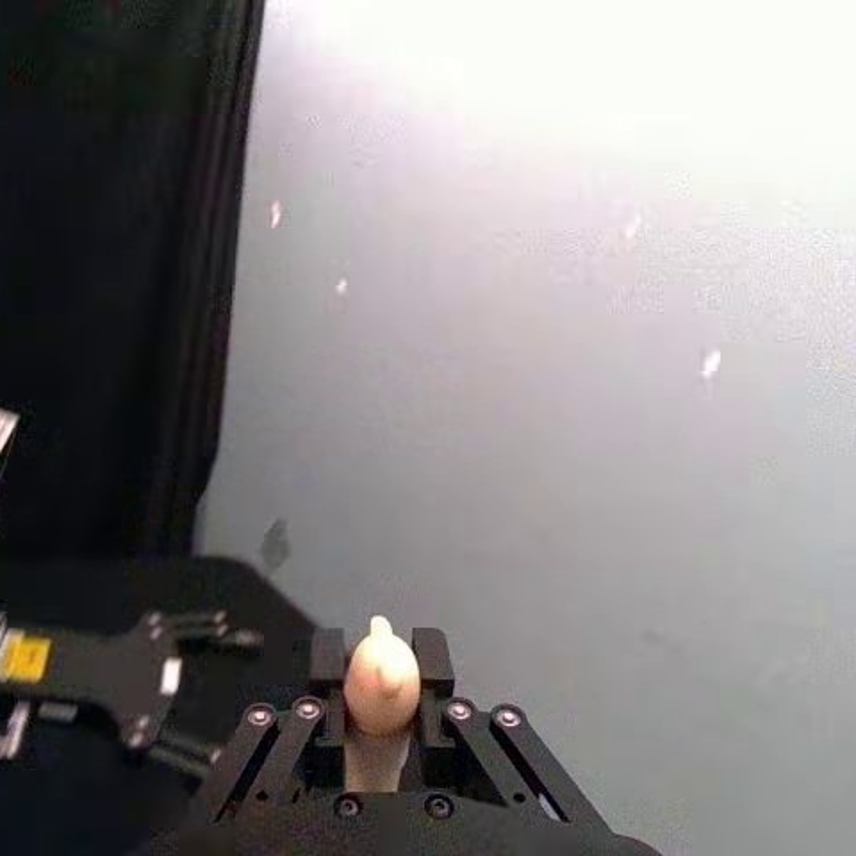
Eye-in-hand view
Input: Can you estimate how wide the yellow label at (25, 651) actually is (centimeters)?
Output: approx. 2.2cm
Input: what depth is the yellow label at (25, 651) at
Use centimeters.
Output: approx. 37.6cm
